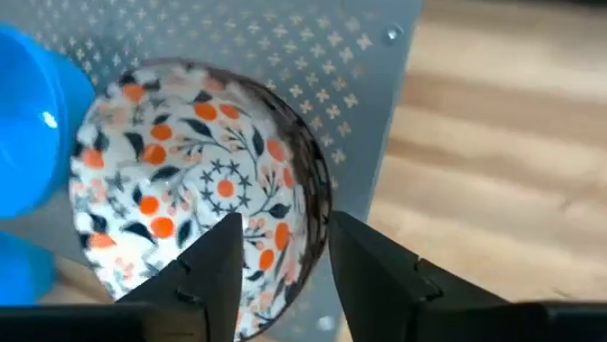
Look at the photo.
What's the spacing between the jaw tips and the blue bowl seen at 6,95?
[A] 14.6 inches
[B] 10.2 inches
B
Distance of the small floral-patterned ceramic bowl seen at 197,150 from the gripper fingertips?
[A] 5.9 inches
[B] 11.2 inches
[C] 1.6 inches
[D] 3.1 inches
D
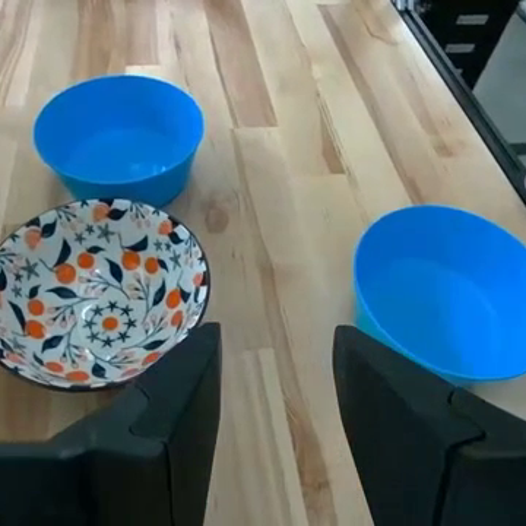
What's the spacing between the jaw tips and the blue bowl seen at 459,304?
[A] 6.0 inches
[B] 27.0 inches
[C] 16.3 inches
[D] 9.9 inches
D
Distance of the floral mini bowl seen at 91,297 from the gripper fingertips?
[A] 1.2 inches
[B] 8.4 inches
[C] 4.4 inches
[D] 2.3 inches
B
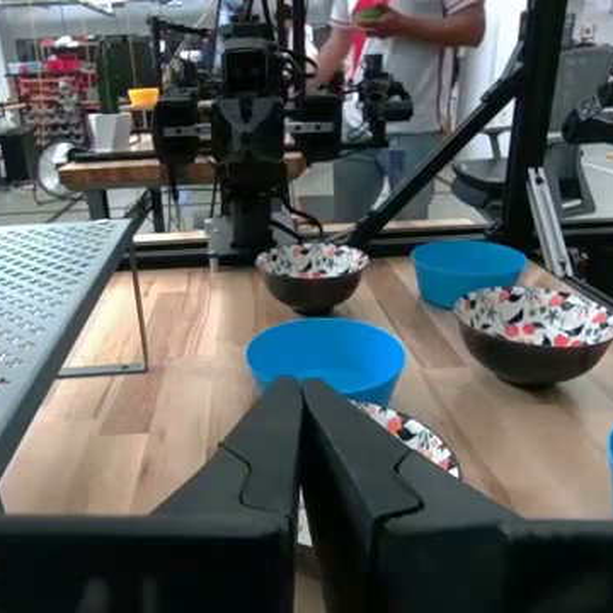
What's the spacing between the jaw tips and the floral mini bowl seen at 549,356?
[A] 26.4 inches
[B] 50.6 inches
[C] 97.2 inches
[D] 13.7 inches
D
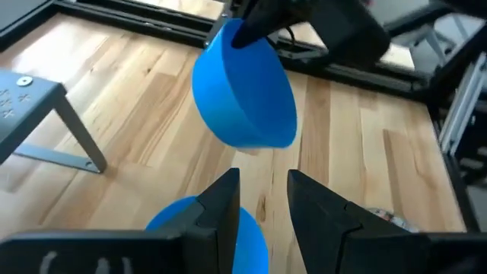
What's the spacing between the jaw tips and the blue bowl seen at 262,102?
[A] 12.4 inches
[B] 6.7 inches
B
